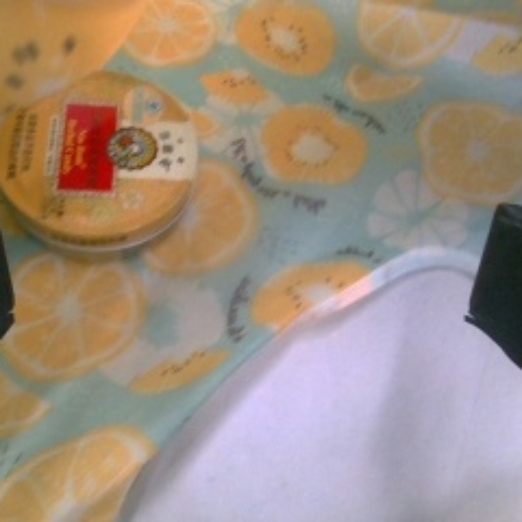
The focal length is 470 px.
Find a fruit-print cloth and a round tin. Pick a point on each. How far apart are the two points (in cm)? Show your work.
Fruit-print cloth: pixel (314, 131), depth ≈ 20.1 cm
Round tin: pixel (94, 162), depth ≈ 17.1 cm
Gap in the image plane ≈ 8.8 cm
Depth gap = 20.1 − 17.1 = 3.0 cm
Distance = √(gap in the image plane² + depth gap²) = √(8.8² + 3.0²) = 9.3 cm
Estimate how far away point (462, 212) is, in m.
0.192
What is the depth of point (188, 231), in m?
0.179
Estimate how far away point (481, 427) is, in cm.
16.4
